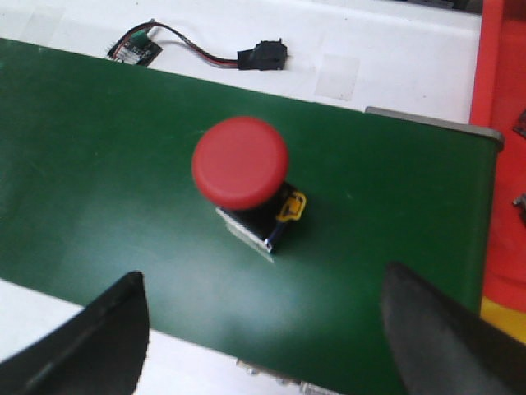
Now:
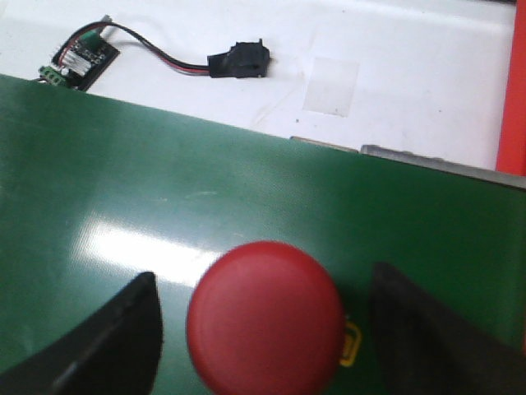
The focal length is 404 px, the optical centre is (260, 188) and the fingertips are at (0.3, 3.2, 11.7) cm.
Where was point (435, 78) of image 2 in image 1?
[420, 71]
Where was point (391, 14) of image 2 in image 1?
[384, 22]
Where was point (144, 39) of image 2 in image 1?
[184, 36]
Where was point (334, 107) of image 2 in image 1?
[340, 93]
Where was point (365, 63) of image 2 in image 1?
[364, 59]
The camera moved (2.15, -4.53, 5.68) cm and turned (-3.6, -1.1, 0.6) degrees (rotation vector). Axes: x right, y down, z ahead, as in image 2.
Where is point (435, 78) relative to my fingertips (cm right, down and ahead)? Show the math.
Same point in image 1: (420, 71)
Lens distortion: small
With the camera's turn undone = (420, 71) rotated by (3.6, 1.1, -0.6) degrees = (431, 40)
Parallax in y = 40 − 78 = -38 px
Pixels from centre = 40 − 188 = -148 px
Depth = (focal length × move down − pixels from centre × move ahead) / parallax = (404 × (-4.53) − (-148) × 5.68) / (-38) = (-1830.12 − (-840.64)) / (-38) = -989.48 / (-38) = 26.0 cm
Right of the camera ≈ 11.1 cm
Down from the camera ≈ -7.0 cm
From the fingertips = (right, down, depth) − fingertips = (11.1, -7.0, 26.0) − (0.3, 3.2, 11.7) = (10.8, -10.2, 14.3) cm
Between the fingers? no
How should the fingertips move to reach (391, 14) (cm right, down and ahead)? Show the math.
Same point in image 1: (384, 22)
Lens distortion: small
With the camera's turn undone = (384, 22) rotated by (3.6, 1.1, -0.6) degrees = (394, -11)
Parallax in y = -11 − 14 = -25 px
Pixels from centre = -11 − 188 = -199 px
Depth = (focal length × move down − pixels from centre × move ahead) / parallax = (404 × (-4.53) − (-199) × 5.68) / (-25) = (-1830.12 − (-1130.32)) / (-25) = -699.8 / (-25) = 28.0 cm
Right of the camera ≈ 9.0 cm
Down from the camera ≈ -11.9 cm
From the fingertips = (right, down, depth) − fingertips = (9.0, -11.9, 28.0) − (0.3, 3.2, 11.7) = (8.7, -15.1, 16.3) cm
Between the fingers? no
